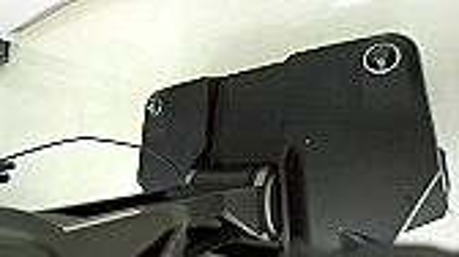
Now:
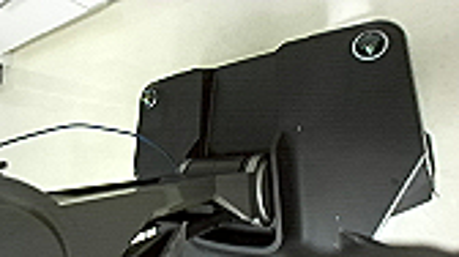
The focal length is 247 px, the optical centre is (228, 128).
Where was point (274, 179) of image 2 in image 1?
[282, 192]
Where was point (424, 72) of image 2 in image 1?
[434, 84]
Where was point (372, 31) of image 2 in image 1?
[384, 44]
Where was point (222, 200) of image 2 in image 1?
[231, 217]
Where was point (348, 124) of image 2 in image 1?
[358, 138]
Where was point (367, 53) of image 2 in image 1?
[378, 66]
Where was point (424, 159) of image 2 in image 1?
[438, 178]
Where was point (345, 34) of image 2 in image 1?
[356, 46]
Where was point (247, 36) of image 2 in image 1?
[253, 45]
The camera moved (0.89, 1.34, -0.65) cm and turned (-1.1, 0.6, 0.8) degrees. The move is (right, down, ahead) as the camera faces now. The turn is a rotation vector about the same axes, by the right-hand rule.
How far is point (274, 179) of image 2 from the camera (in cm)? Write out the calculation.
Match in image 1: (282, 192)
Lens distortion: small
Corrected for the turn = (282, 192) rotated by (1.1, -0.6, -0.8) degrees = (280, 186)
Parallax in y = 186 - 179 = 7 px, too small to triangulate
Depth by eye: about 41.7 cm
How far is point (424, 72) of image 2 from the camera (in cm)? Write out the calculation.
Match in image 1: (434, 84)
Lens distortion: small
Corrected for the turn = (434, 84) rotated by (1.1, -0.6, -0.8) degrees = (430, 77)
Parallax in x = 430 - 424 = 6 px, too small to triangulate
Depth by eye: about 60.3 cm
